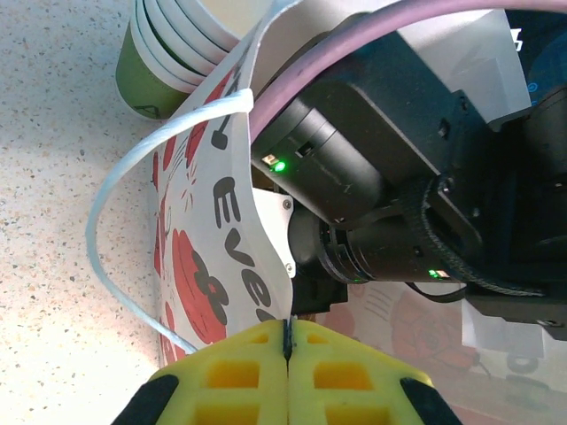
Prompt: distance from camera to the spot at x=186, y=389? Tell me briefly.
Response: Approximately 0.058 metres.

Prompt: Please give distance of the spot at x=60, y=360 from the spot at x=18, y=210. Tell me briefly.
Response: About 0.120 metres.

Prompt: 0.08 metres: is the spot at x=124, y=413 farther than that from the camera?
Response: Nope.

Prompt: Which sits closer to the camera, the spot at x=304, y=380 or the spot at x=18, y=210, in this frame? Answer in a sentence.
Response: The spot at x=304, y=380 is nearer the lens.

